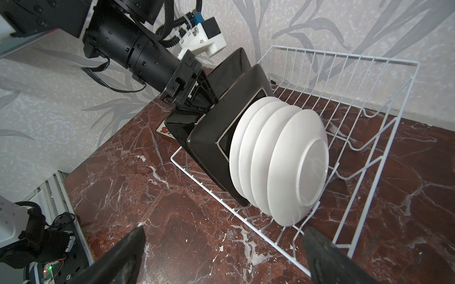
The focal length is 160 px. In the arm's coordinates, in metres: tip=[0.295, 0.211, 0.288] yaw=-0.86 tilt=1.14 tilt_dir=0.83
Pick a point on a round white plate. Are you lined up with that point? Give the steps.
Round white plate: pixel (272, 128)
Going straight down, the gripper lands at: (256, 262)
Gap right in the picture ≈ 0.060 m
Gap up in the picture ≈ 0.151 m
Picture right, in the arm's axes = (cos(yaw), sin(yaw)) = (cos(-0.86), sin(-0.86)) = (0.652, -0.758)
Picture up, in the arm's axes = (-sin(yaw), cos(yaw)) = (0.758, 0.652)
Move = gap right × picture right + gap up × picture up = 0.060 × (0.652, -0.758) + 0.151 × (0.758, 0.652) = (0.154, 0.053) m
Goal = tip + move = (0.295, 0.211) + (0.154, 0.053) = (0.449, 0.264) m
Length of the move = √(0.154² + 0.053²) = 0.163 m
Lined up (within 0.02 m)? 0.163 ≥ 0.02, so no
